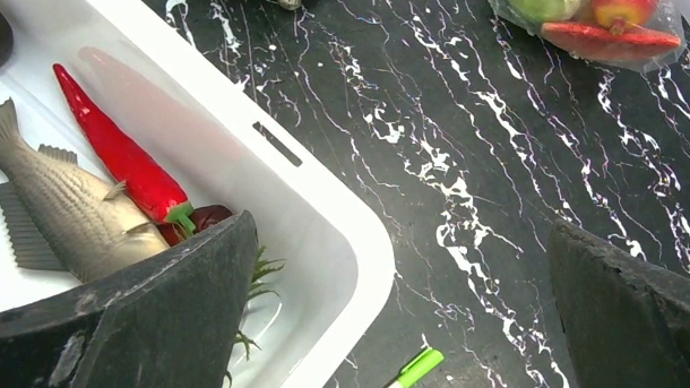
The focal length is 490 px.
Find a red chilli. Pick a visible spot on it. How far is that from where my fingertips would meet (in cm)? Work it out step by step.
Where the fingertips would meet: at (398, 226), depth ≈ 14.9 cm
Red chilli: at (120, 154), depth ≈ 36.6 cm
Ahead = object depth - fingertip depth = 36.6 - 14.9 = 21.7 cm
Right of the fingertips ≈ -21.3 cm
Down from the fingertips ≈ -2.6 cm
Total distance = √(ahead² + right² + down²) = √(21.7² + (-21.3)² + (-2.6)²) = 30.5 cm
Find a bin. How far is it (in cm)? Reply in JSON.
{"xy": [309, 194], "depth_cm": 28.2}
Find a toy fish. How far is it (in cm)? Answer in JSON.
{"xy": [69, 205], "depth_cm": 33.8}
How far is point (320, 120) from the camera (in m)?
0.466
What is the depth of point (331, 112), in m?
0.474
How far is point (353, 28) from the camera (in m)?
0.521
